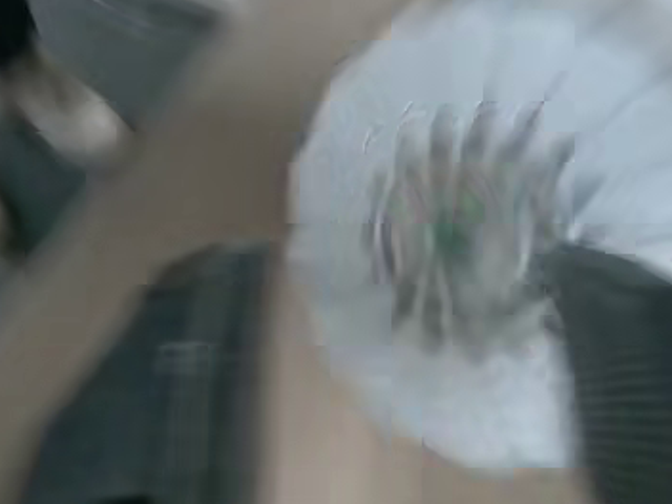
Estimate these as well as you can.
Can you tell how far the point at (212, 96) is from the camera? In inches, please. Around 11.3 in.
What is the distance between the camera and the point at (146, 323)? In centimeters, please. Close to 7.2 cm.
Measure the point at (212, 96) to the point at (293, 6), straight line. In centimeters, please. Close to 6.8 cm.
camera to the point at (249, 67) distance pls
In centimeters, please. Maybe 29.8 cm.
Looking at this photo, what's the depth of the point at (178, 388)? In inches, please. Close to 2.6 in.
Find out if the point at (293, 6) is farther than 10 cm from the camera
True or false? true
